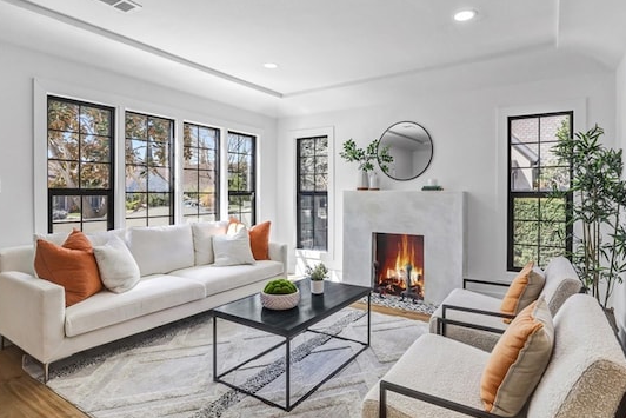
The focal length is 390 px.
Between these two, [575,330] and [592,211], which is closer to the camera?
[575,330]

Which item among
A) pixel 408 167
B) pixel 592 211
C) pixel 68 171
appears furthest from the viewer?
pixel 408 167

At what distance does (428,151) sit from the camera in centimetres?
472

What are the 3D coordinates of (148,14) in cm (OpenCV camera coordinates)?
(-123, -146, 290)

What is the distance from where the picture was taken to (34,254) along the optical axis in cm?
307

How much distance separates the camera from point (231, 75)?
4415 mm

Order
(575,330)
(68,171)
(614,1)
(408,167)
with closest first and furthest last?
(575,330) → (614,1) → (68,171) → (408,167)

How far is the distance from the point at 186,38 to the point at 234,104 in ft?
6.29

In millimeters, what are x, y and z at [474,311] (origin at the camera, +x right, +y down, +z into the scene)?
(1004, 633, 2390)

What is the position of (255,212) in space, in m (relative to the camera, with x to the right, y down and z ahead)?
(-0.85, 0.05, 5.82)

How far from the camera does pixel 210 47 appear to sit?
3.57 m

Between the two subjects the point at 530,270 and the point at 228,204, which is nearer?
the point at 530,270

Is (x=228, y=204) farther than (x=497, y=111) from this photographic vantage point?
Yes

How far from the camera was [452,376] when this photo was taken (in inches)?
70.4

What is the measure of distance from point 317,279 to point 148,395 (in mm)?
1357

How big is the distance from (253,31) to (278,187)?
3103 millimetres

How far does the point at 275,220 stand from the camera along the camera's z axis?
6.09 metres

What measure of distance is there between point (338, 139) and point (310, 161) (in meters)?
0.63

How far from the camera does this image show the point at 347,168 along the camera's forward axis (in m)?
5.35

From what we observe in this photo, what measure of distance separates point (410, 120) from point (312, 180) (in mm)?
1719

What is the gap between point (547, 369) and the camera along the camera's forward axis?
4.65ft

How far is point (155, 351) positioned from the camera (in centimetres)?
313

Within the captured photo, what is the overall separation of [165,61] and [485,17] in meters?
2.91
